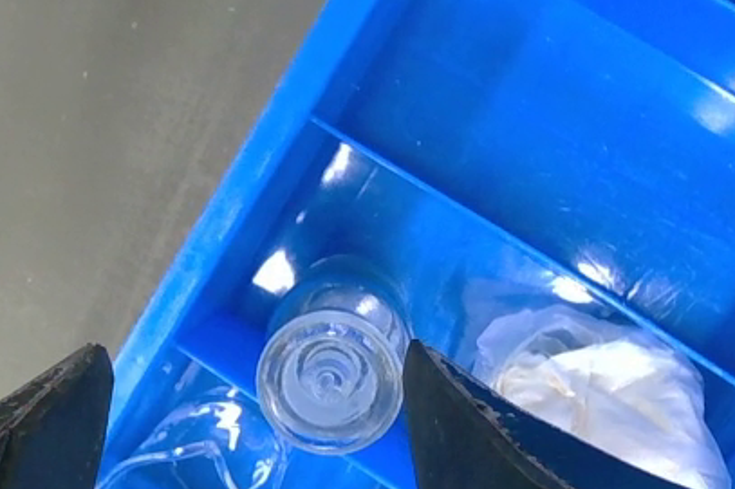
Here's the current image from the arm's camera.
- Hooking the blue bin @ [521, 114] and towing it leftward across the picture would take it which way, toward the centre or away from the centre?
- Toward the centre
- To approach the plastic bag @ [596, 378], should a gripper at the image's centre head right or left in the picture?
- Right
